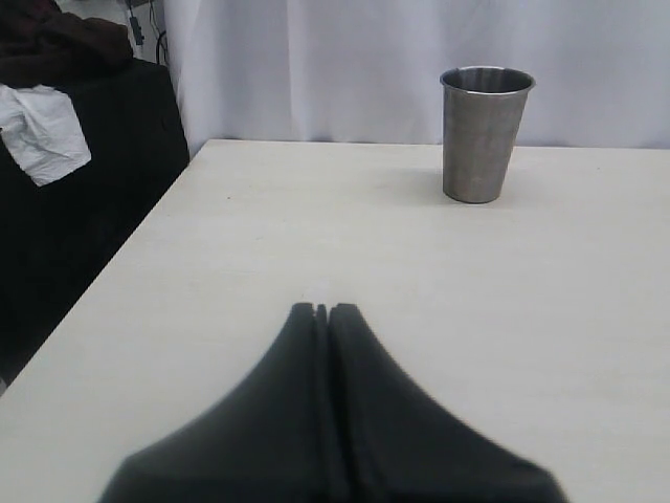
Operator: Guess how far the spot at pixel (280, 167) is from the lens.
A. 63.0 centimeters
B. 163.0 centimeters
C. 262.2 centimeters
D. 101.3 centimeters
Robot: A
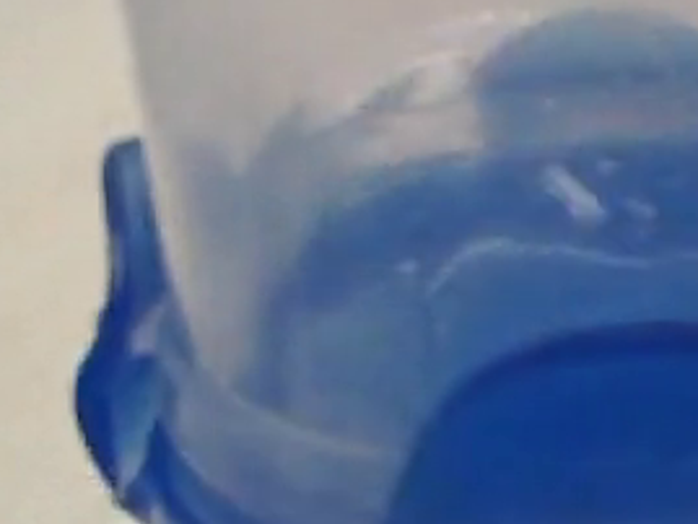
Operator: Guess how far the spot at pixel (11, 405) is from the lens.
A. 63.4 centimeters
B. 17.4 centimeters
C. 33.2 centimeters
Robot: C
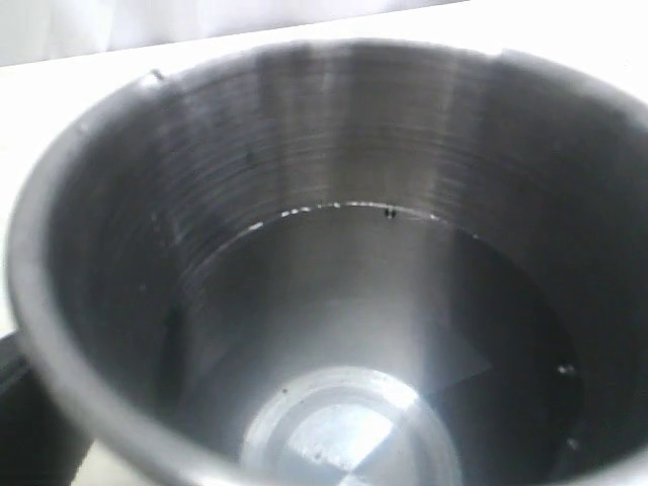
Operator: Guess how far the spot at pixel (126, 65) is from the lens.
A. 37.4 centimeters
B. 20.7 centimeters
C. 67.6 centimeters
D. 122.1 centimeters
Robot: A
